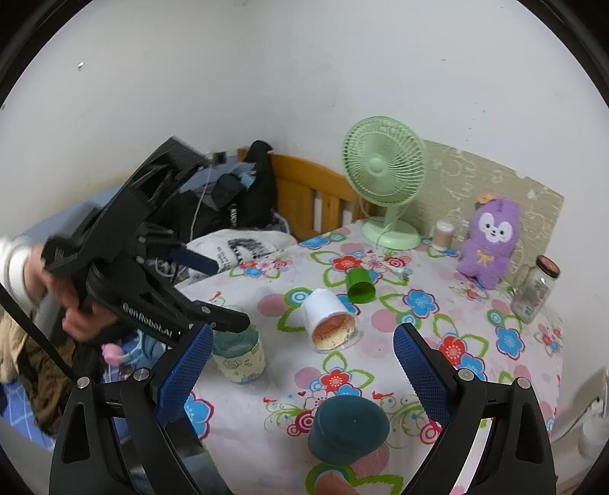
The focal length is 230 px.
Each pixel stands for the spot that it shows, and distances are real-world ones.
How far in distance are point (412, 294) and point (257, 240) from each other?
21.47 inches

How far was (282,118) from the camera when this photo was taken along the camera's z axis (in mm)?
971

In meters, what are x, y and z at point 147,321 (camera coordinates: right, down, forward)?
(-0.093, 0.037, 0.114)

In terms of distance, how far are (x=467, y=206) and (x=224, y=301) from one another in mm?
649

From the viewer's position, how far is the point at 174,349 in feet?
0.277

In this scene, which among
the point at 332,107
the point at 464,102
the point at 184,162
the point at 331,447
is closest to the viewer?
the point at 184,162

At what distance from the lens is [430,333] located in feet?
1.157

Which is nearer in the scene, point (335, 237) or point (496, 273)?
point (496, 273)

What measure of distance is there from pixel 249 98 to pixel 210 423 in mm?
1466

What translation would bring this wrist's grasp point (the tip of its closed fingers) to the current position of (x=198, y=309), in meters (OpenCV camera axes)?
(-0.073, -0.003, 0.018)

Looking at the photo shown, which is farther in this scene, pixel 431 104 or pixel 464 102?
pixel 431 104

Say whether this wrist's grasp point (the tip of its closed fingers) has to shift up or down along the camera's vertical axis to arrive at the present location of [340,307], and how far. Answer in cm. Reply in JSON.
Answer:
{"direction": "down", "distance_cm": 3.0}

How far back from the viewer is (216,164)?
1.306 meters

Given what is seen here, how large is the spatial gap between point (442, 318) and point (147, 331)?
45.3 centimetres

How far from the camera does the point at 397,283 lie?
471 millimetres

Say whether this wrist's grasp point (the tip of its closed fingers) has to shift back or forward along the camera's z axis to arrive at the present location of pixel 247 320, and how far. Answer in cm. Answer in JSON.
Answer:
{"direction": "forward", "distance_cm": 5.9}

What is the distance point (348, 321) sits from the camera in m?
0.349

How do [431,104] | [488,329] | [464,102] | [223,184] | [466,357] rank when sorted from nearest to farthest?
[466,357] < [488,329] < [464,102] < [431,104] < [223,184]

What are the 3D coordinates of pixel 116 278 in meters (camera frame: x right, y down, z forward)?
(-0.111, 0.011, 0.107)

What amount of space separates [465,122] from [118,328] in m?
1.259

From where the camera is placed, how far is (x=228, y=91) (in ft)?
3.624

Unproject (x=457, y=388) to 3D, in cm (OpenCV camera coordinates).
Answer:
(5.6, 4.7, 6.2)

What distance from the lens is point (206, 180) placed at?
4.132 ft

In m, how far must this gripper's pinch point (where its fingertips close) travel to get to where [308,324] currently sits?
0.207

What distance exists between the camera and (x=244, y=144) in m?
1.314

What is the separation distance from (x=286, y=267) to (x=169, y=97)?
125.7cm

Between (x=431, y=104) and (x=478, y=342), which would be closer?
(x=478, y=342)
